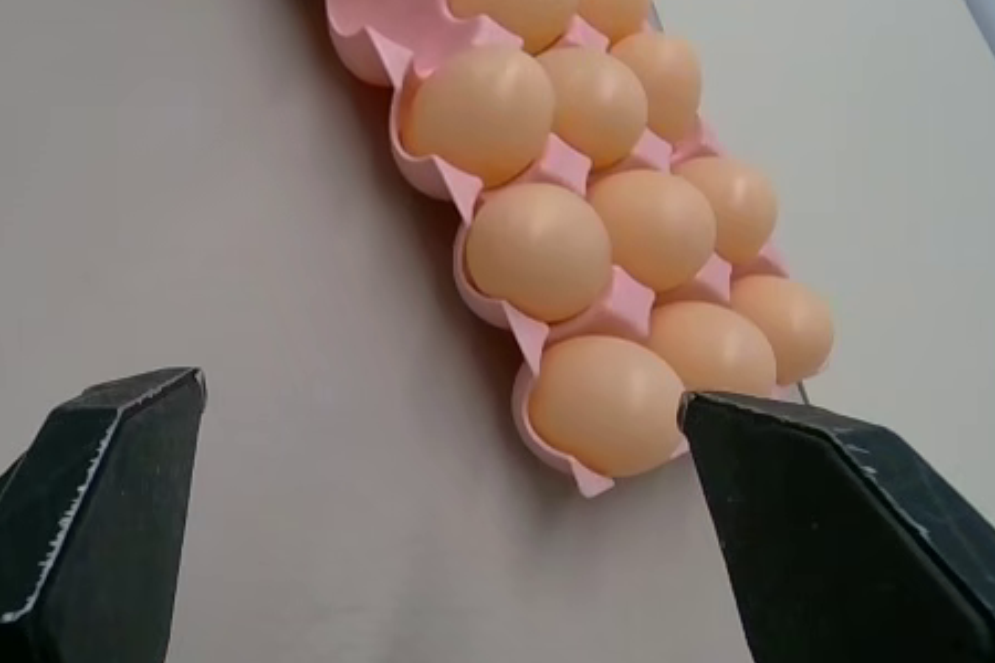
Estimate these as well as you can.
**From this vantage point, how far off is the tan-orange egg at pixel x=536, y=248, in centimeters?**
24.4 cm

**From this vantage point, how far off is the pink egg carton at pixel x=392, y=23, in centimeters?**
28.5 cm

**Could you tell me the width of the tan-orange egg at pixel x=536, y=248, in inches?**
1.7 in

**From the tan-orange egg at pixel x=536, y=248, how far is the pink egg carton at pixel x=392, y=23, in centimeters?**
9.8 cm

